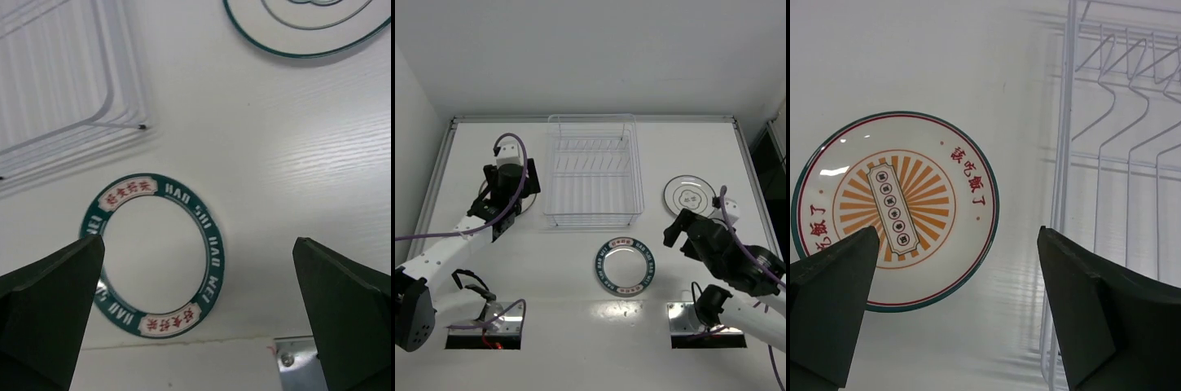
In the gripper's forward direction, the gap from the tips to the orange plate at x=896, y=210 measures 11.7cm.
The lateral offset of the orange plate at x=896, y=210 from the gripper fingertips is 6.8cm left.
